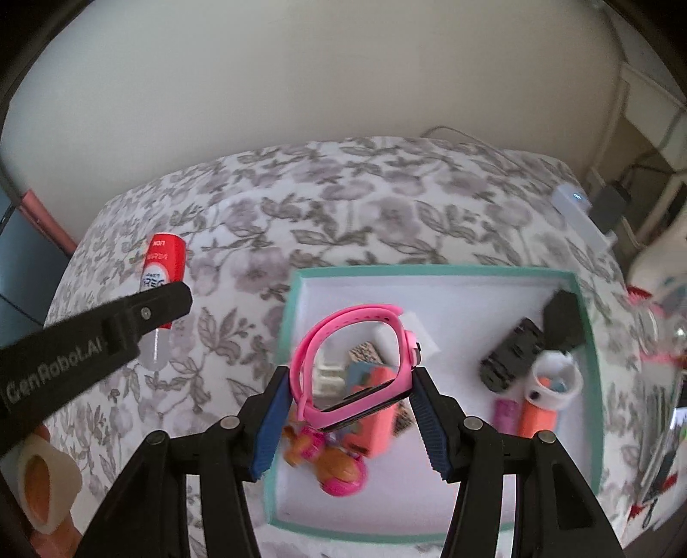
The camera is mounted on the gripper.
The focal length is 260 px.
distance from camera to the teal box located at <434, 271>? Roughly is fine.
Depth: 9 in.
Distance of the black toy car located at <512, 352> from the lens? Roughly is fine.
Maybe 7 in.
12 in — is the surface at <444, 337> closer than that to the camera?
Yep
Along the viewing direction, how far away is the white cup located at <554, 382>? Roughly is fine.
Approximately 7 in.
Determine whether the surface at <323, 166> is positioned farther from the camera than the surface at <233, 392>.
Yep
